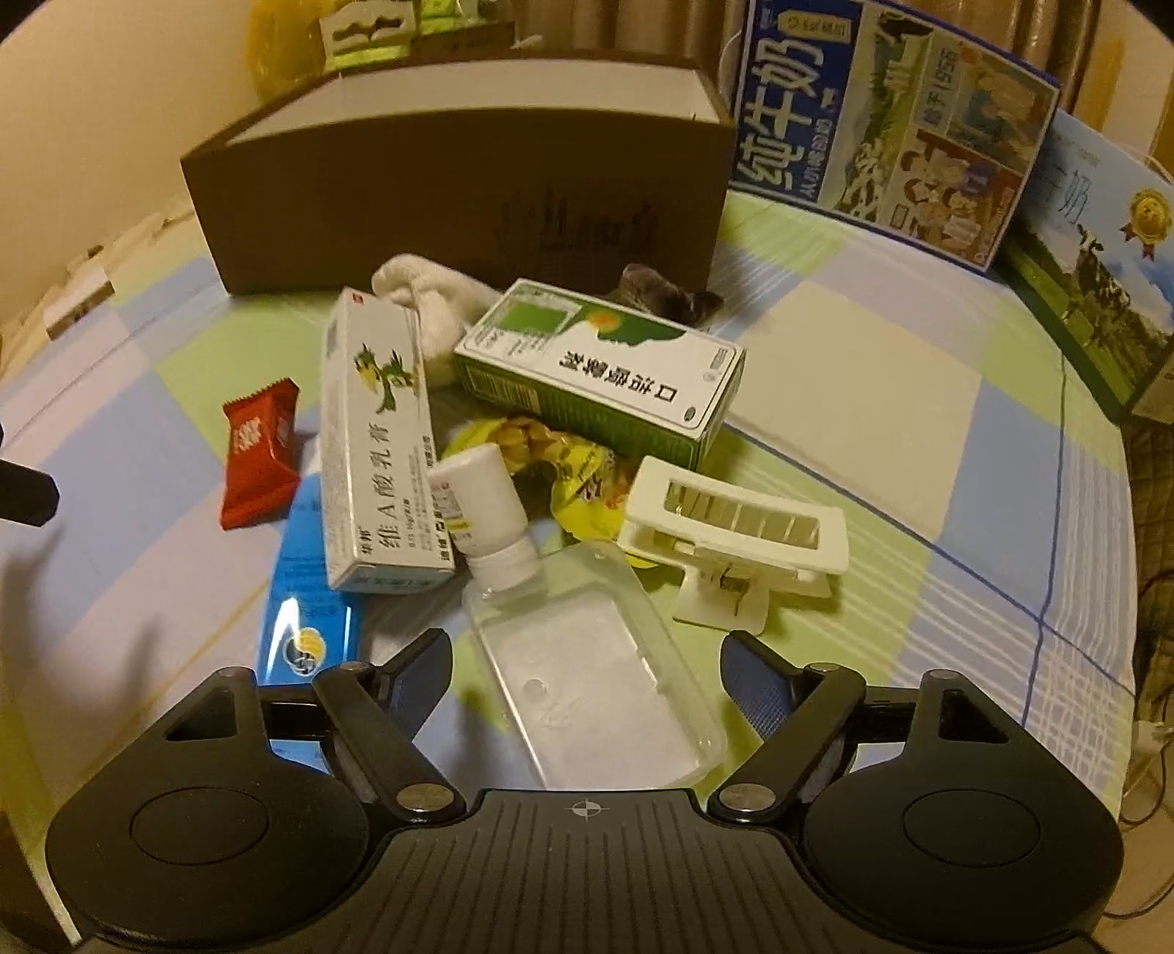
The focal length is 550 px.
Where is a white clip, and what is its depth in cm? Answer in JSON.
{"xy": [739, 544], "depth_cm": 18.9}
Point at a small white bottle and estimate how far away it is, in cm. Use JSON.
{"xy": [475, 494], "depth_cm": 18.0}
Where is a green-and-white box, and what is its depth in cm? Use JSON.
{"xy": [625, 379], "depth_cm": 21.5}
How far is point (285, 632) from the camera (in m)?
0.178
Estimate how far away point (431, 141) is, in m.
0.236
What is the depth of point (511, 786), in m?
0.162
